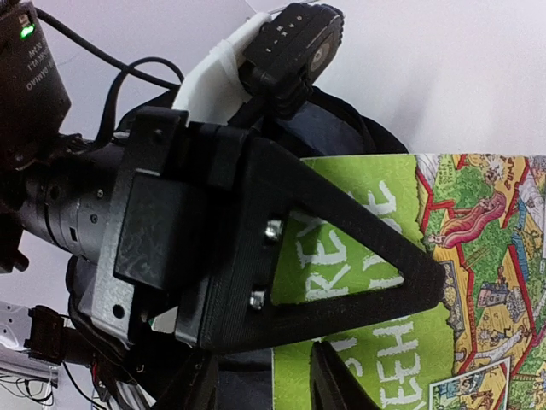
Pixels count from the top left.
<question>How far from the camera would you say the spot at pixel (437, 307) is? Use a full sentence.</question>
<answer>The spot at pixel (437, 307) appears at a camera distance of 92 millimetres.</answer>
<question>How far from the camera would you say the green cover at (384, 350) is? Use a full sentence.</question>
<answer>The green cover at (384, 350) appears at a camera distance of 93 millimetres.</answer>
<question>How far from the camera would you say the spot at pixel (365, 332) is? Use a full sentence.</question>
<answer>The spot at pixel (365, 332) appears at a camera distance of 95 millimetres.</answer>
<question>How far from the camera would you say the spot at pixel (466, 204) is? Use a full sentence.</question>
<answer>The spot at pixel (466, 204) appears at a camera distance of 93 millimetres.</answer>
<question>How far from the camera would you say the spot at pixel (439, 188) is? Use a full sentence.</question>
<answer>The spot at pixel (439, 188) appears at a camera distance of 96 millimetres.</answer>
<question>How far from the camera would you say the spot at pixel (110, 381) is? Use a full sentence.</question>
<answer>The spot at pixel (110, 381) appears at a camera distance of 342 millimetres.</answer>
